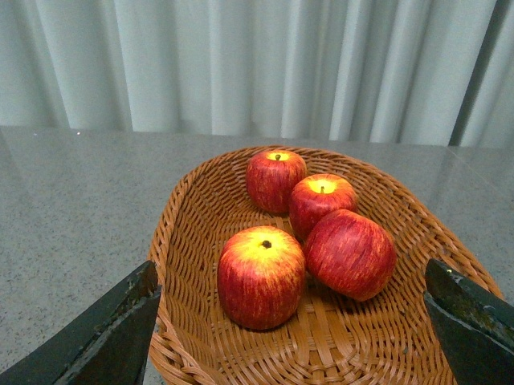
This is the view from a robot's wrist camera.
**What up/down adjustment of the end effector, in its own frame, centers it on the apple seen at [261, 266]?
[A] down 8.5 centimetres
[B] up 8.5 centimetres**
A

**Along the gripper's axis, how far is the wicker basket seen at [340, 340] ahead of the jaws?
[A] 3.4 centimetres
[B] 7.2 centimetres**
B

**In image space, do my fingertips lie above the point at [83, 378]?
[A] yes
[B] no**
A

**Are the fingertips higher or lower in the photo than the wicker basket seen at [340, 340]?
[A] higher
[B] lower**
A

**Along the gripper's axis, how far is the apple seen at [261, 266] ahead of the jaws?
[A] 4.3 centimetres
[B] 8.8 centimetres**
B

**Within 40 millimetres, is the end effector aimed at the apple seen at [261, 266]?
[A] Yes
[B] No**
B

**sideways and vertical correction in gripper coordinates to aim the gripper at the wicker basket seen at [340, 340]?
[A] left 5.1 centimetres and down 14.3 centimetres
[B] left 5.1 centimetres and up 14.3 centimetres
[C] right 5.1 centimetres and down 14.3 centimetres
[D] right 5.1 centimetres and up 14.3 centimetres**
C

